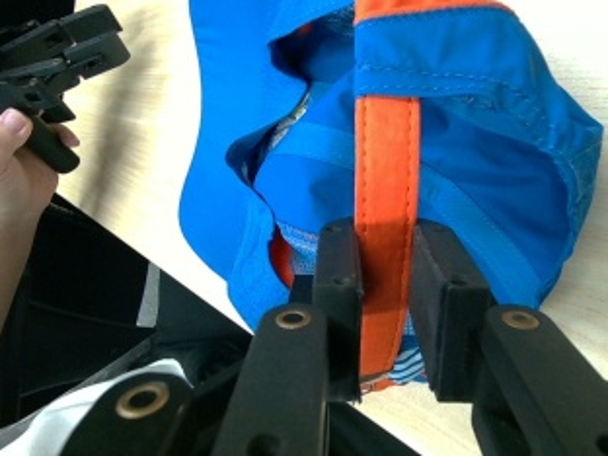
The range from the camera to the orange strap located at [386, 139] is 9.6 cm.
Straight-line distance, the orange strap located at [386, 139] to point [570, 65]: 9.2 cm.
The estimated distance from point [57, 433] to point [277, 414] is 32.1 cm.
